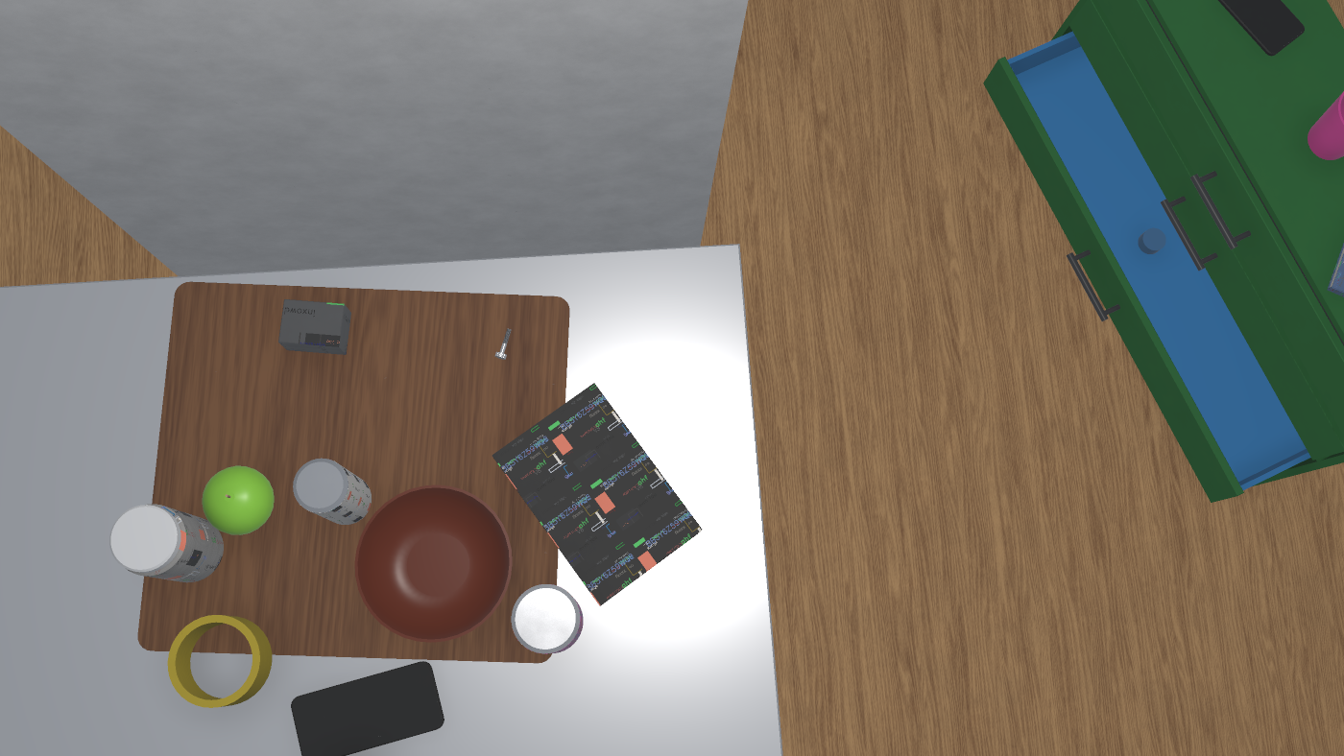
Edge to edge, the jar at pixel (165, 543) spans 0.07 m.
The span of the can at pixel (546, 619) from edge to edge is 0.07 m.
